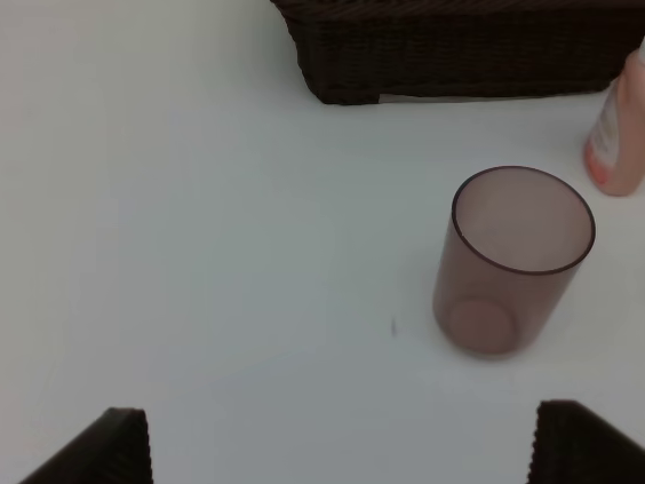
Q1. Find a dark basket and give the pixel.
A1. (464,60)

